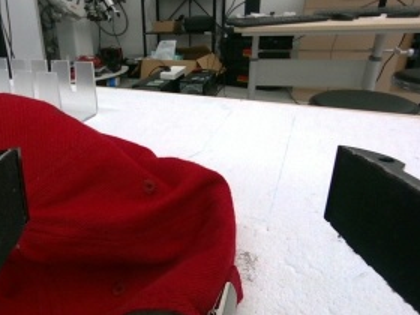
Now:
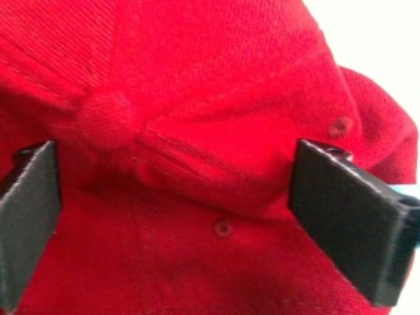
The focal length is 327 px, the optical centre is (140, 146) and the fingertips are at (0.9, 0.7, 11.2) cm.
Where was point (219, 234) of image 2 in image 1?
[115, 293]
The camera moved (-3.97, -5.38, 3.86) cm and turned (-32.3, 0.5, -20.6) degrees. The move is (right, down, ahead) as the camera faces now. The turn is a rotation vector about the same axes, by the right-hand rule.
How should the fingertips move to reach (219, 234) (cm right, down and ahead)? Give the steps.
Same point in image 1: (115, 293)
Lens distortion: small
Corrected for the turn = (115, 293) rotated by (32.3, -0.5, 20.6) degrees = (99, 86)
Parallax in y = 86 - 234 = -148 px
Pixels from centre = 86 - 146 = -60 px
Depth = (focal length * move down - pixels from centre * move ahead) / parallax = (327 * (-5.38) - (-60) * 3.86) / (-148) = (-1759.26 - (-231.6)) / (-148) = -1527.66 / (-148) = 10.3 cm
Right of the camera = (x - centre x) * depth / focal length = (219 - 140) * 10.3 / 327 = 2.5 cm
Down from the camera = (y - centre y) * depth / focal length = (234 - 146) * 10.3 / 327 = 2.8 cm
Offset = (right, down, depth) - fingertips = (2.5, 2.8, 10.3) - (0.9, 0.7, 11.2) = (1.6, 2.1, -0.9) cm
Is that point where the fingertips would close? maybe
